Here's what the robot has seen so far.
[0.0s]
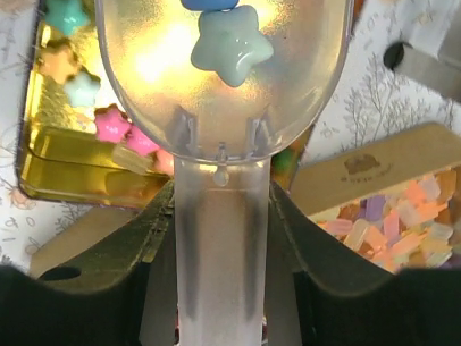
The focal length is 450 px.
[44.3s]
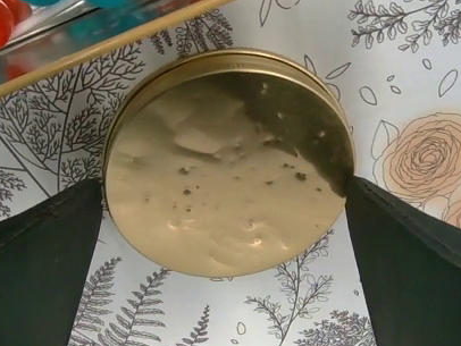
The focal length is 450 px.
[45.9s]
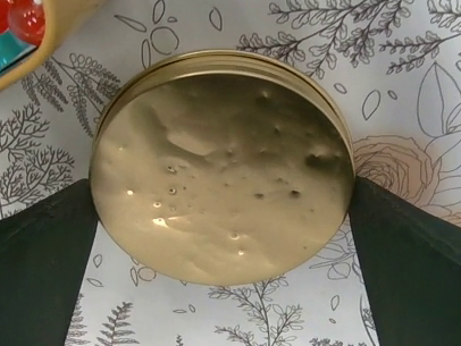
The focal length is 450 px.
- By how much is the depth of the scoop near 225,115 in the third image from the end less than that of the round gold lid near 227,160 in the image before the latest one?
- 3.5cm.
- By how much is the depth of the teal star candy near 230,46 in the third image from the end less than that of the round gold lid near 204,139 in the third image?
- 3.5cm.
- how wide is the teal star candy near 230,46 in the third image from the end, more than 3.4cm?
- No.
